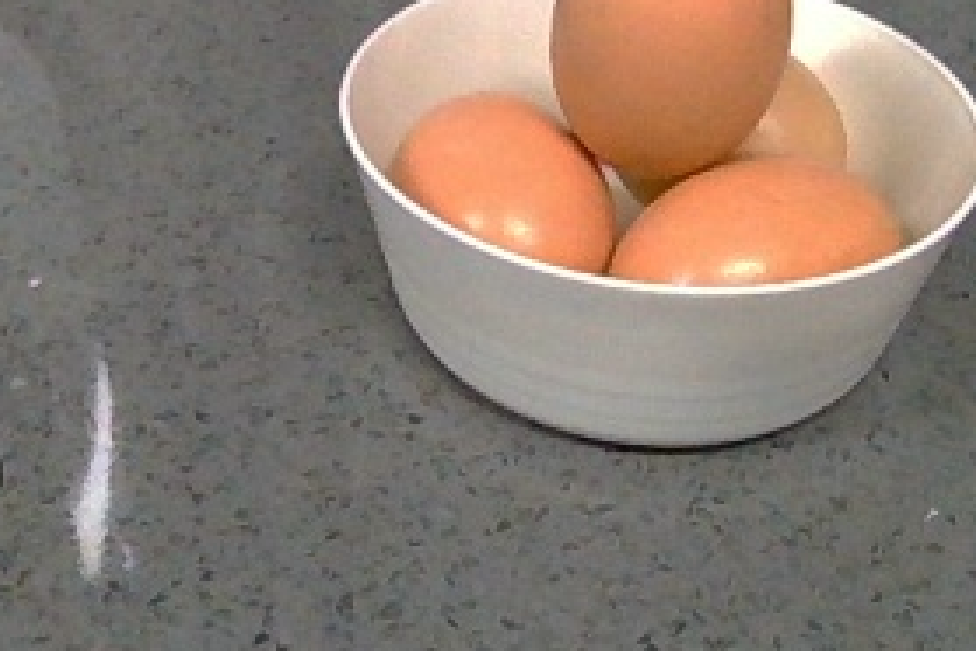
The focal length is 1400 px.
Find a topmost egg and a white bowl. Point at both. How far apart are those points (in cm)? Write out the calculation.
Topmost egg: pixel (673, 15), depth ≈ 23.5 cm
White bowl: pixel (603, 358), depth ≈ 22.8 cm
Gap in the image plane ≈ 5.8 cm
Depth gap = 23.5 − 22.8 = 0.7 cm
Total distance = √(gap in the image plane² + depth gap²) = √(5.8² + 0.7²) = 5.8 cm
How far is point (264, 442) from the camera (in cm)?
24.9
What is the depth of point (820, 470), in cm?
24.5
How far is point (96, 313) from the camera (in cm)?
28.1
